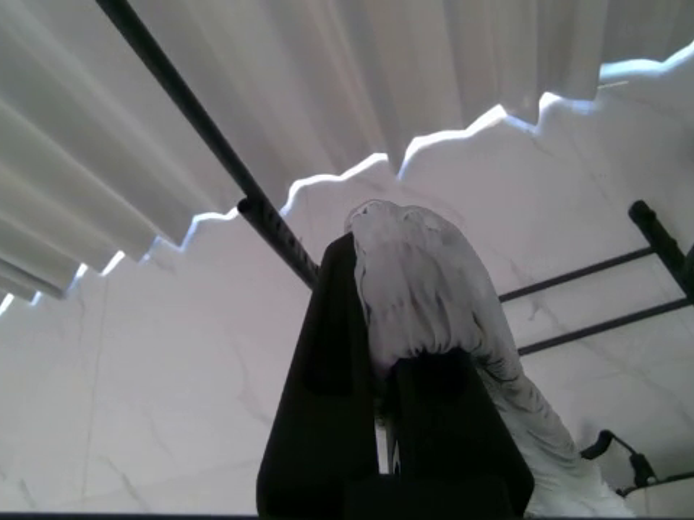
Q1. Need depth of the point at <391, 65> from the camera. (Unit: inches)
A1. 49.2 in

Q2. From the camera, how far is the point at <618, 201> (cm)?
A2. 124.3 cm

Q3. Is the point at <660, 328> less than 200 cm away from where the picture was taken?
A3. Yes

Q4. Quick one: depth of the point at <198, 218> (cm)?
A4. 164.1 cm

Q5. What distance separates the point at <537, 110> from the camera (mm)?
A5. 1387 mm

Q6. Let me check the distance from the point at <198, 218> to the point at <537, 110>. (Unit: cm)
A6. 114.8 cm

